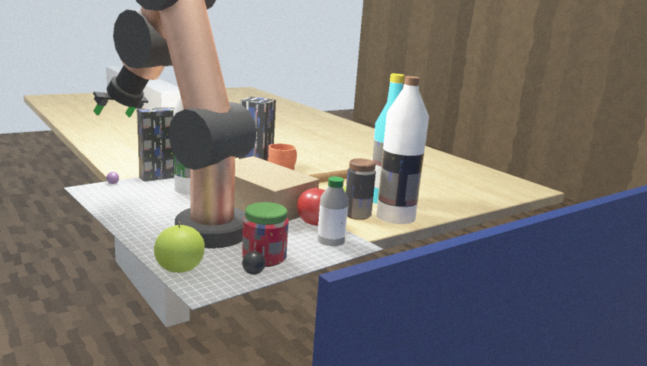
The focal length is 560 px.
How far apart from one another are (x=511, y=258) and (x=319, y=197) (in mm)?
422

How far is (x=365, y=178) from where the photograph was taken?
1.19 metres

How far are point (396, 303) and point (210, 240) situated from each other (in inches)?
17.14

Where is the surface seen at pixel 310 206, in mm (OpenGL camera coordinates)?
(-27, -47, -1138)

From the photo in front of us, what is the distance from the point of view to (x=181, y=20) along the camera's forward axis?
0.97 metres

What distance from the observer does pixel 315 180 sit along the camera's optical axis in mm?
1221

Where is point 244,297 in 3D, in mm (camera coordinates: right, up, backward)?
(-361, -525, -2576)

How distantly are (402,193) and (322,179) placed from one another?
29.6cm

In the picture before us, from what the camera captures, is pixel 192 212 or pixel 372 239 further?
pixel 372 239

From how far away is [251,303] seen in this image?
253.0cm

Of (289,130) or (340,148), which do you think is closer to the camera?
(340,148)

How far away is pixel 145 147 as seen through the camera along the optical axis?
1336 millimetres

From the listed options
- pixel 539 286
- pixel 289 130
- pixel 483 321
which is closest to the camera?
pixel 483 321

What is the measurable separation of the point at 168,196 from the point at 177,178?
0.05 m

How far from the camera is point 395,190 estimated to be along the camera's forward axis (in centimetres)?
120.0

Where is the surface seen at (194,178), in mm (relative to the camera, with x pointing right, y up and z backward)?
(-237, 8, -1035)

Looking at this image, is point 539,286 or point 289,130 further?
point 289,130

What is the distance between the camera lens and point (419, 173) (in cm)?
120.3

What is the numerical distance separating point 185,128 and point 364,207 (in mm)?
425

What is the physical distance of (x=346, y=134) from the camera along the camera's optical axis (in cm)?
198.8

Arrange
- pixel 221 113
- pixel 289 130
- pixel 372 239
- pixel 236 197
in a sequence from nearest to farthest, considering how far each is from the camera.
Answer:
pixel 221 113, pixel 372 239, pixel 236 197, pixel 289 130

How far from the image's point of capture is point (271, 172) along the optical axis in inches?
49.17

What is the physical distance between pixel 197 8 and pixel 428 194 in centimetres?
73.4
